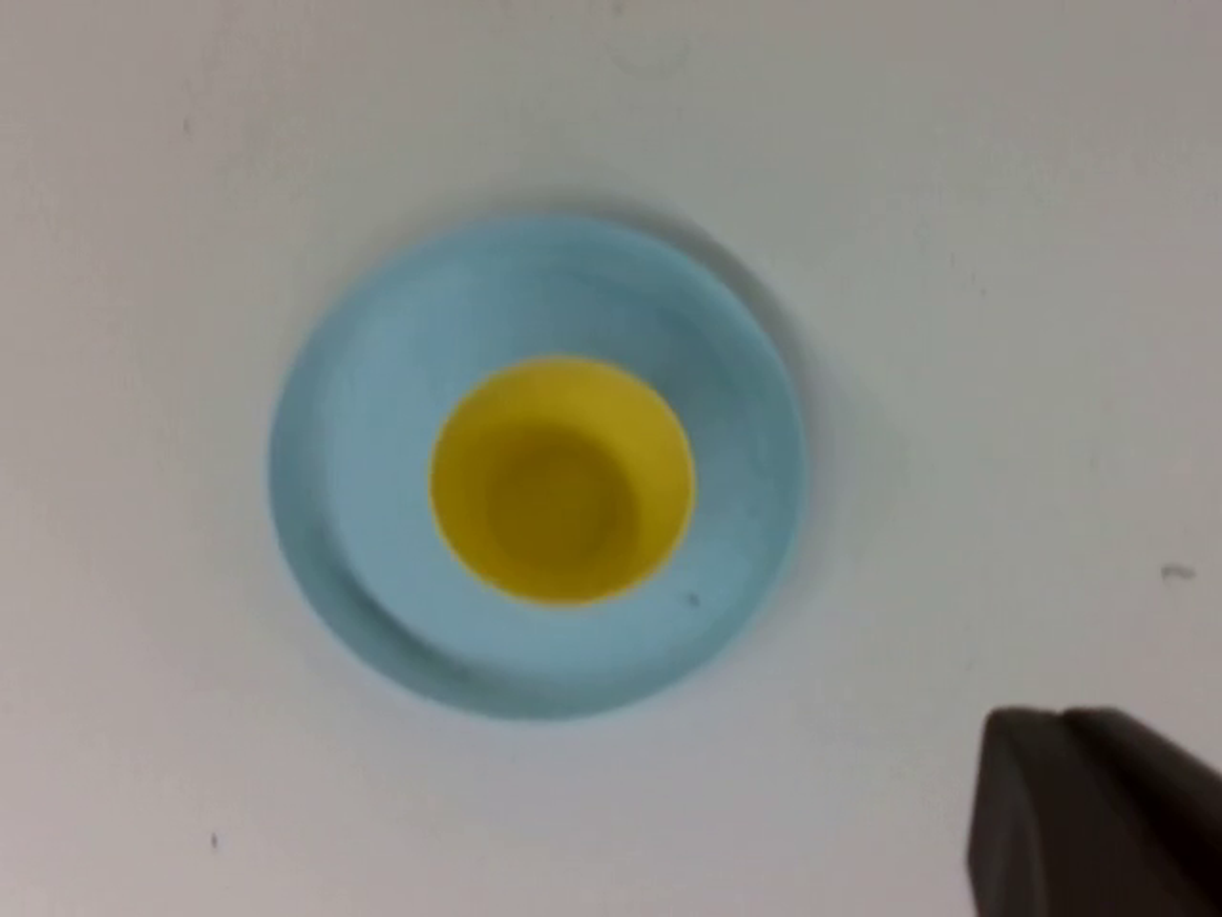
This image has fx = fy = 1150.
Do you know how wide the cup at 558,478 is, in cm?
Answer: 9.2
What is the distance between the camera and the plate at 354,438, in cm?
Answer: 40.3
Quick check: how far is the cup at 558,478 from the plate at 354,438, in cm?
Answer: 7.3
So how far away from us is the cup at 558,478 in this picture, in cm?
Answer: 40.4
